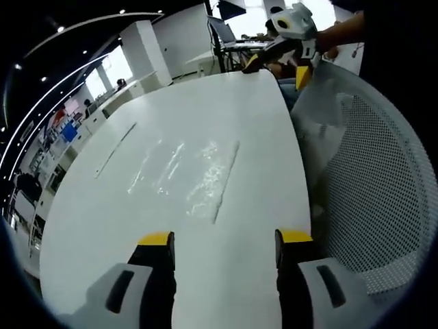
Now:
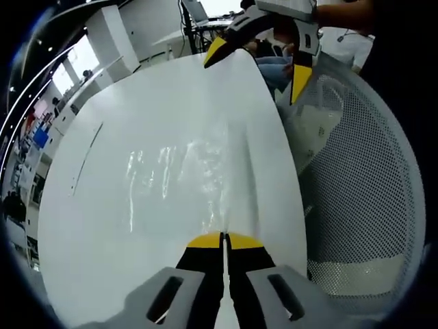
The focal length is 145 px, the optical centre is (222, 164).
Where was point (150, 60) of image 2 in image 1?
[182, 78]
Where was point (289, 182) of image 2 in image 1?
[297, 178]
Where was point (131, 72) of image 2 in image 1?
[164, 86]
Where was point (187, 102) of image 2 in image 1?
[213, 111]
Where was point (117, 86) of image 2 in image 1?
[149, 96]
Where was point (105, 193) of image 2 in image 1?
[127, 178]
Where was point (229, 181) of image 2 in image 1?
[241, 174]
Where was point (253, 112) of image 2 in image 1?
[269, 120]
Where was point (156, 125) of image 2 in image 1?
[183, 128]
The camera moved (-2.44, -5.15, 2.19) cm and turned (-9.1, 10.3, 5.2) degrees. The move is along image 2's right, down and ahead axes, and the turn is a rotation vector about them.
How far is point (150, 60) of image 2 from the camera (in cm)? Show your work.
In image 1: (182, 78)
Lens distortion: too large to triangulate
Depth ~ 316.9 cm
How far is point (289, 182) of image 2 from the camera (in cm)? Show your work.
In image 1: (297, 178)
Lens distortion: too large to triangulate
Depth ~ 21.2 cm
